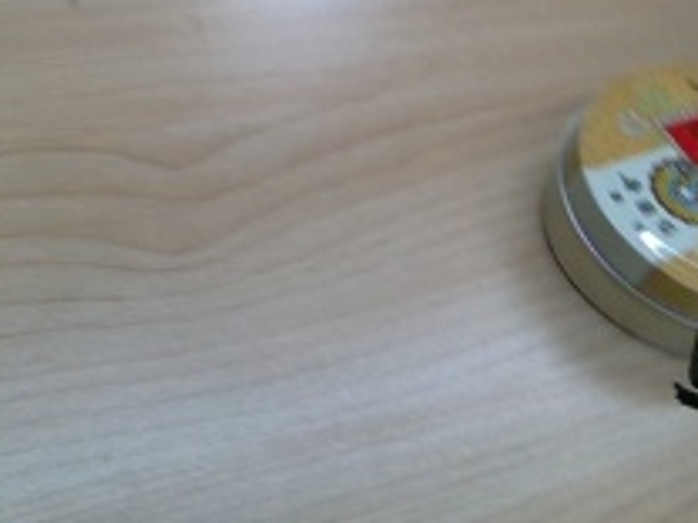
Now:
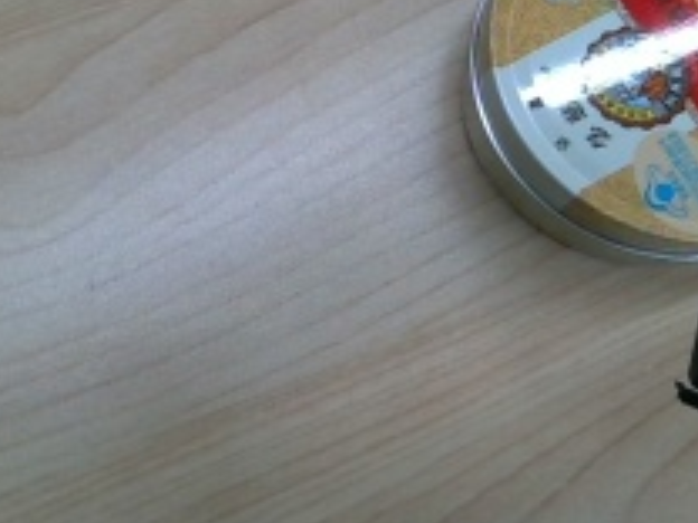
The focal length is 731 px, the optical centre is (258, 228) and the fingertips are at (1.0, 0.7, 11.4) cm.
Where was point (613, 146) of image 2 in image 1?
[679, 235]
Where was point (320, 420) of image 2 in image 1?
[420, 448]
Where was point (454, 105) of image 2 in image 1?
[536, 218]
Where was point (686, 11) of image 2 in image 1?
out of view
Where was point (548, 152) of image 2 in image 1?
[629, 232]
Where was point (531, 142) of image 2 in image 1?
[616, 222]
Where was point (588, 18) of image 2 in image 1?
[653, 148]
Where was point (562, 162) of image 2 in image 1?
[641, 240]
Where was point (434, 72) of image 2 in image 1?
[520, 192]
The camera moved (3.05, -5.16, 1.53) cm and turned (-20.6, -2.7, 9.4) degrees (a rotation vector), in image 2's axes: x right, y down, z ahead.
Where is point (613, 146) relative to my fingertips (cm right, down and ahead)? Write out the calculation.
Match in image 1: (679, 235)
Lens distortion: small
With the camera's turn undone = (679, 235) rotated by (20.6, 2.7, -9.4) degrees = (737, -125)
Disparity in y = -125 - 146 = -271 px
Pixels from centre = -125 - 228 = -353 px
Depth = (focal length × move down - pixels from centre × move ahead) / disparity = (731 × (-5.16) - (-353) × 1.53) / (-271) = (-3771.96 - (-540.09)) / (-271) = -3231.87 / (-271) = 11.9 cm
Right of the camera = (x - centre x) × depth / focal length = (613 - 258) × 11.9 / 731 = 5.8 cm
Down from the camera = (y - centre y) × depth / focal length = (146 - 228) × 11.9 / 731 = -1.3 cm
From the fingertips = (right, down, depth) - fingertips = (5.8, -1.3, 11.9) - (1.0, 0.7, 11.4) = (4.8, -2.0, 0.5) cm
Would the fingertips close on that exact spot? no
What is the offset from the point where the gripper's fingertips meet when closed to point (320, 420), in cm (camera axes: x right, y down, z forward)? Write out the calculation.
Match in image 1: (420, 448)
Lens distortion: small
With the camera's turn undone = (420, 448) rotated by (20.6, 2.7, -9.4) degrees = (462, 150)
Disparity in y = 150 - 420 = -270 px
Pixels from centre = 150 - 228 = -78 px
Depth = (focal length × move down - pixels from centre × move ahead) / disparity = (731 × (-5.16) - (-78) × 1.53) / (-270) = (-3771.96 - (-119.34)) / (-270) = -3652.62 / (-270) = 13.5 cm
Right of the camera = (x - centre x) × depth / focal length = (320 - 258) × 13.5 / 731 = 1.1 cm
Down from the camera = (y - centre y) × depth / focal length = (420 - 228) × 13.5 / 731 = 3.5 cm
From the fingertips = (right, down, depth) - fingertips = (1.1, 3.5, 13.5) - (1.0, 0.7, 11.4) = (0.1, 2.8, 2.1) cm
Would the fingertips close on that exact spot? no
